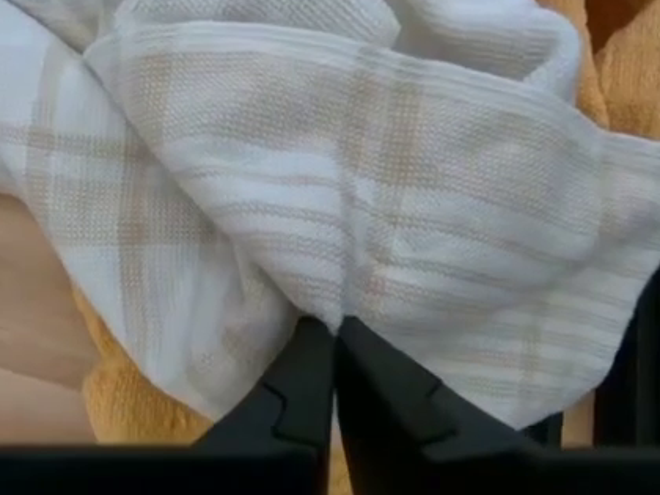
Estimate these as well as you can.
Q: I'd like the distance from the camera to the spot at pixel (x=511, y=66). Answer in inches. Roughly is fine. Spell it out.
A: five inches
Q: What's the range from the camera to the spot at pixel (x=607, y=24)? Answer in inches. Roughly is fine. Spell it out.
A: seven inches
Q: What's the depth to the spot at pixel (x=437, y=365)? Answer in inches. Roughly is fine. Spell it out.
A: five inches
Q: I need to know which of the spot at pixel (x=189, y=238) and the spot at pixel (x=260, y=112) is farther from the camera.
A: the spot at pixel (x=189, y=238)
